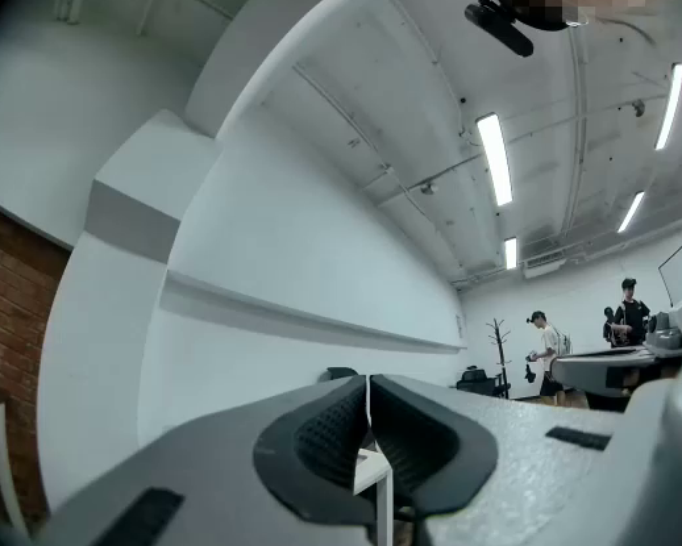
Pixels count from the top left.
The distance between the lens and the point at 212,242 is 0.92 m.
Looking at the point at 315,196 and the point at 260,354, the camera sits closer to the point at 260,354.
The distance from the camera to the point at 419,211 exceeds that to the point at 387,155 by 0.46 m.
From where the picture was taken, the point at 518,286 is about 3.96 m away.
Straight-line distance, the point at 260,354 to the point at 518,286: 5.76 m.
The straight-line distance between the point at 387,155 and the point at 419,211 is 0.87 m.
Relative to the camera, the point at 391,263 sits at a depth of 2.32 m.
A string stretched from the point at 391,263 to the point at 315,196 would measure 1.20 m.
